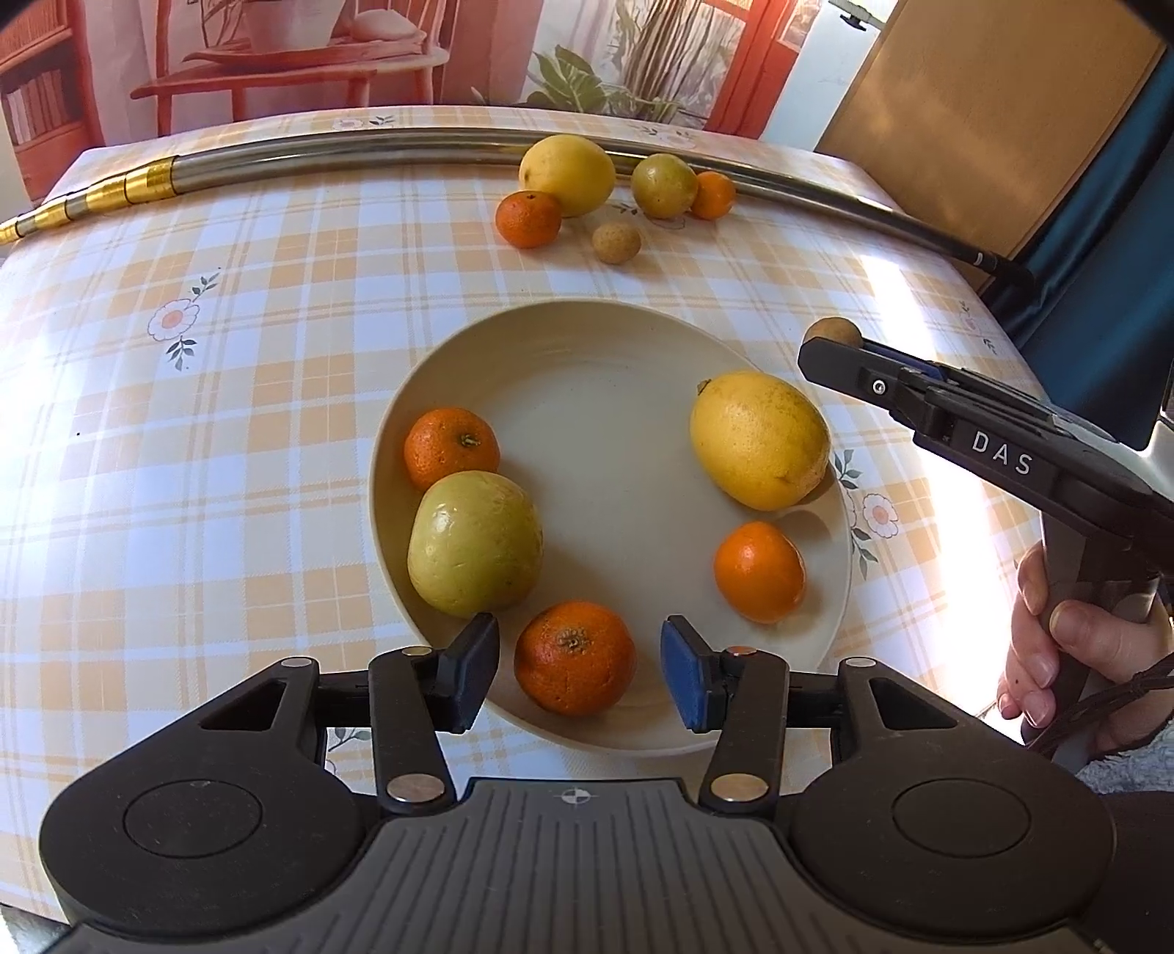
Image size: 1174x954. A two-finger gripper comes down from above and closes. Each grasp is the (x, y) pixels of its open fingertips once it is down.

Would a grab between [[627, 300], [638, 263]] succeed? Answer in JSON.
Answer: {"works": false, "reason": "finger_hits_object"}

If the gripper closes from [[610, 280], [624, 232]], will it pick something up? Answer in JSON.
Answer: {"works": true}

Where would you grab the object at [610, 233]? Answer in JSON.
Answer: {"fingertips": [[575, 233], [649, 272]]}

